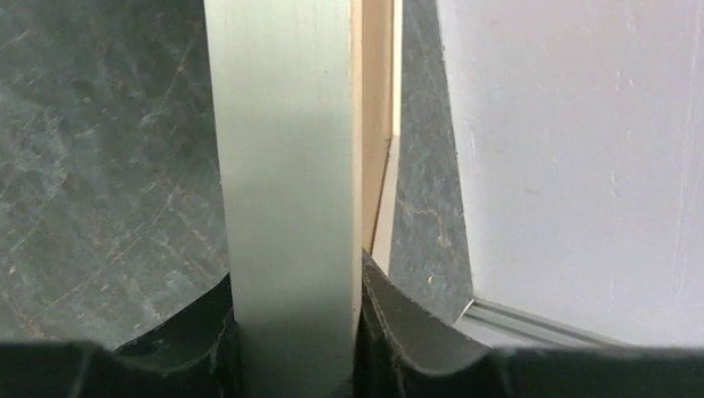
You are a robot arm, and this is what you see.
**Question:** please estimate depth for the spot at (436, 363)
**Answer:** approximately 2.6 inches

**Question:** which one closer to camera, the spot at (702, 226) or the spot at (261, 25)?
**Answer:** the spot at (261, 25)

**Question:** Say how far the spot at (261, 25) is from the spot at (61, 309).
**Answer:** approximately 11.5 inches

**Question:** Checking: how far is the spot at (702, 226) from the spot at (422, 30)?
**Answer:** approximately 13.8 inches

